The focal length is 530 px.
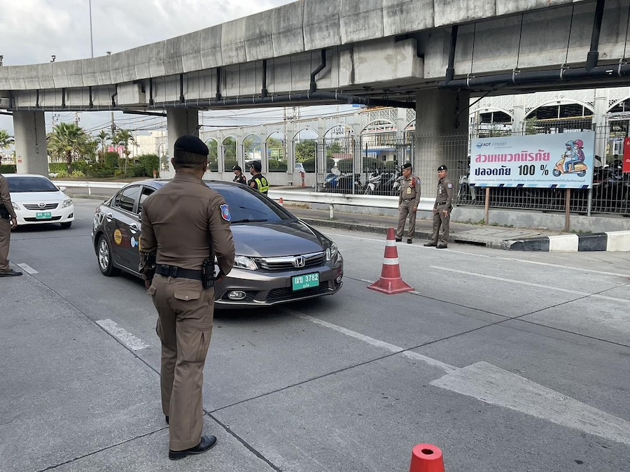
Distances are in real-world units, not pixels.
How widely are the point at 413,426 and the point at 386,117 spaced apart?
35.6 metres

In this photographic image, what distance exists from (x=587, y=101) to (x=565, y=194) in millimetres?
21230

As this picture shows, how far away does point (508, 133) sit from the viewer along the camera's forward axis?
15.5 meters

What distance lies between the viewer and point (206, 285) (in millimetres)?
3223

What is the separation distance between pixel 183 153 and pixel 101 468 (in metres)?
1.88

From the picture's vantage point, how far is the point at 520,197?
13.9 meters

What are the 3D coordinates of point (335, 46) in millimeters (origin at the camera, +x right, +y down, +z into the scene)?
(617, -5670, 15977)

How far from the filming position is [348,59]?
15.9 meters

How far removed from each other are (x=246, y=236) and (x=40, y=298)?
298cm

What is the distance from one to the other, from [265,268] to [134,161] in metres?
54.8

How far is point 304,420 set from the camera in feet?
11.9

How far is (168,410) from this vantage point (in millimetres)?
3518

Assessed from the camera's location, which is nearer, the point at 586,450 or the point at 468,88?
the point at 586,450

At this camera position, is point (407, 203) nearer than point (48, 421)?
No

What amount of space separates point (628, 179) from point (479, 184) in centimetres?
358

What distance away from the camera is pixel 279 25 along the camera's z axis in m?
17.1

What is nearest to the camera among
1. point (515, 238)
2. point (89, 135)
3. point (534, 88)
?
point (515, 238)

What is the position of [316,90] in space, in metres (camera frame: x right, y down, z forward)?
(0.06, -4.77, 17.50)

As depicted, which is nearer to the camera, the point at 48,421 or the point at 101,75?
the point at 48,421

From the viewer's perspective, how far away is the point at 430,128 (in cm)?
1644

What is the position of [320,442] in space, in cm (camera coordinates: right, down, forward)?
(3, 130, 336)

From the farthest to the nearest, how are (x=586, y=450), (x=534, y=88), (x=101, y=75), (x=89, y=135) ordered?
(x=89, y=135), (x=101, y=75), (x=534, y=88), (x=586, y=450)

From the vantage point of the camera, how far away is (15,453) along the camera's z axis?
3.24 m
